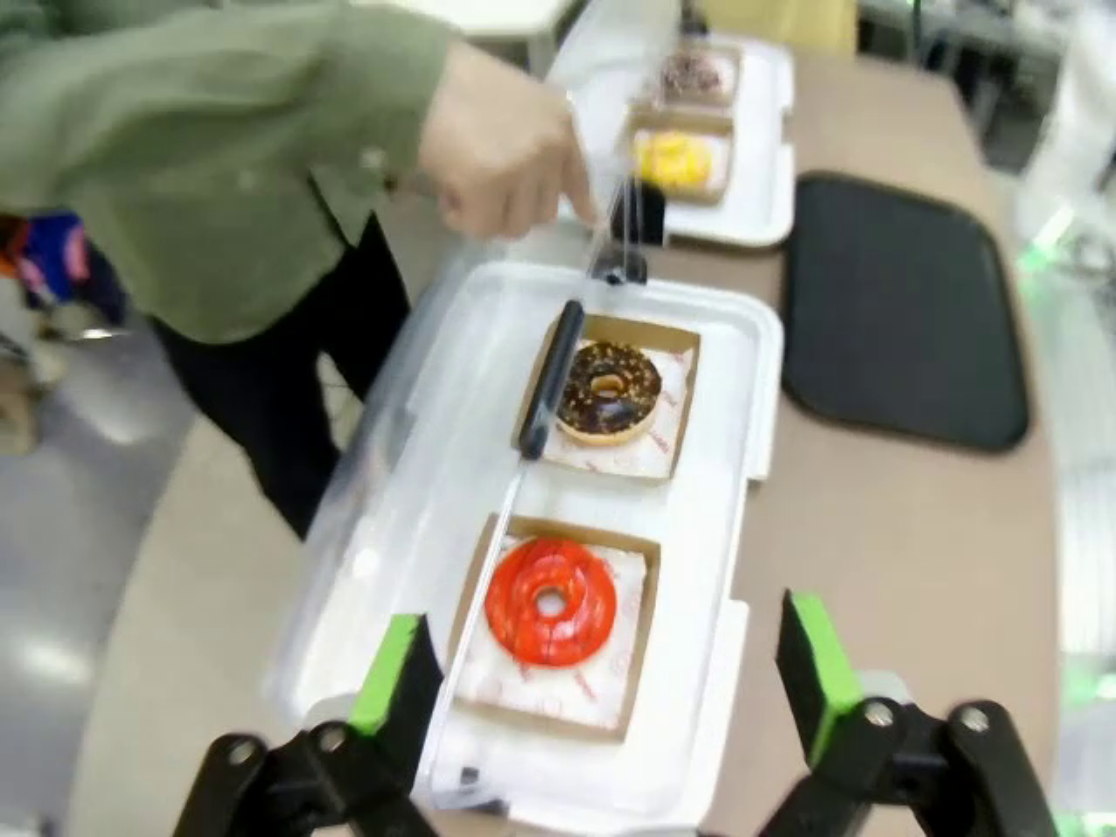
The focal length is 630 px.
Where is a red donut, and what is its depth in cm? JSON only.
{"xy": [544, 565], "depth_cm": 43.6}
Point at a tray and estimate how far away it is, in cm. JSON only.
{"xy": [401, 558], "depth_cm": 48.1}
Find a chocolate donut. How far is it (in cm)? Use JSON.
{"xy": [614, 384], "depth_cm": 51.9}
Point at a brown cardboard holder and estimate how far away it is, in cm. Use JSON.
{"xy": [529, 719], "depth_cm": 40.5}
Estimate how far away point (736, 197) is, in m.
0.64
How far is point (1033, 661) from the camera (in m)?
0.38
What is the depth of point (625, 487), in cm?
49.5
